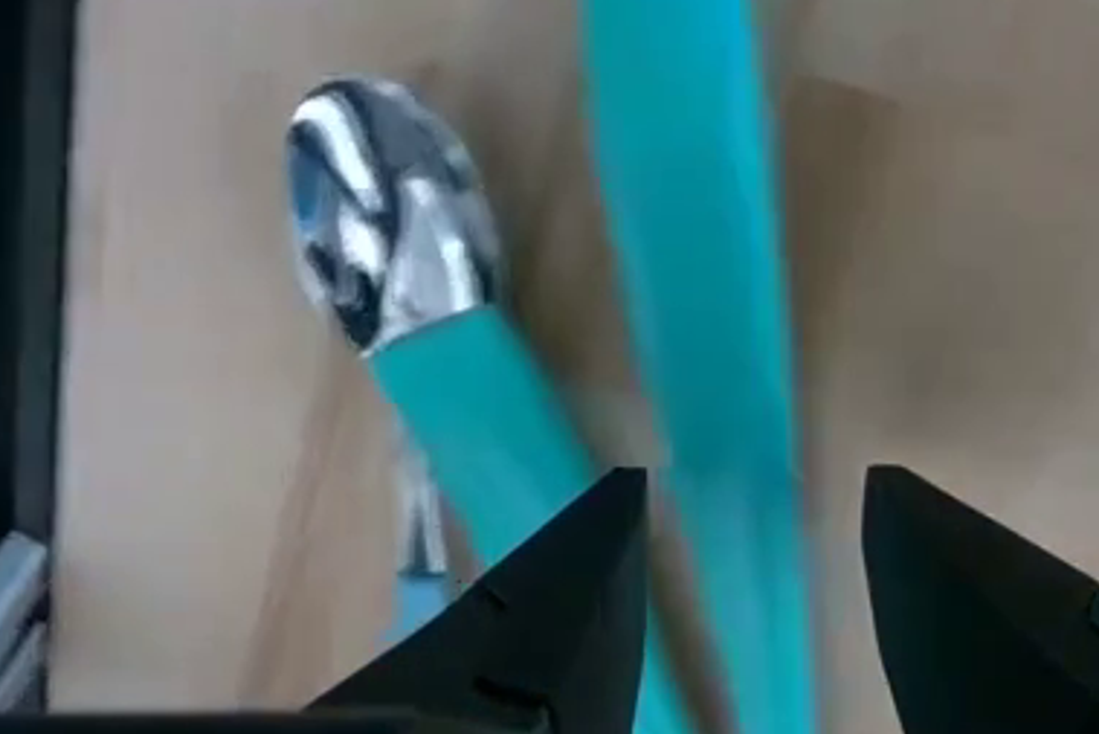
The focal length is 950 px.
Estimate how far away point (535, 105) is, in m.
0.117
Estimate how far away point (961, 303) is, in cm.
11.4
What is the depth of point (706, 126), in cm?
10.2
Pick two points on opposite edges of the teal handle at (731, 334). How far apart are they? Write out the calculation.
Actual size ≈ 1.8 cm
Edge pixels: (635, 348), (787, 326)
Size in pixels = √((787 - 635)² + (348 - 326)²) = 154 px
